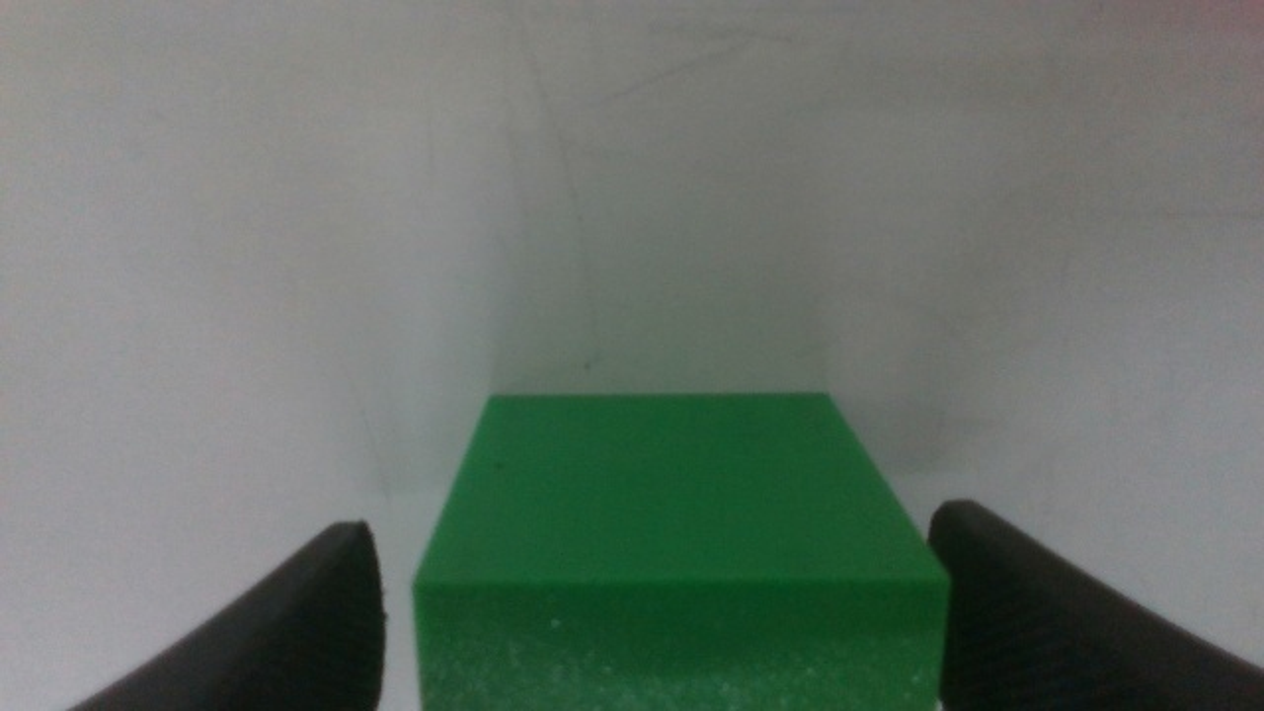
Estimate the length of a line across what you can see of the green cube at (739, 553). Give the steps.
Actual size ≈ 5.2 cm
Edge pixels: (425, 553), (931, 553)
Size in pixels = 931 − 425 = 506 px
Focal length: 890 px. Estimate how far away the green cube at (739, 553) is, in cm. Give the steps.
Depth = focal length × actual size ÷ size in pixels = 890 × 5.2 ÷ 506 = 9.1 cm
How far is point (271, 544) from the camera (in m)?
0.128
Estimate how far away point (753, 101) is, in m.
0.115
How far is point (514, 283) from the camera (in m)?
0.121
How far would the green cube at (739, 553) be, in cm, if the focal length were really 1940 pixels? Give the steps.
Depth = focal length × actual size ÷ size in pixels = 1940 × 5.2 ÷ 506 = 19.9 cm
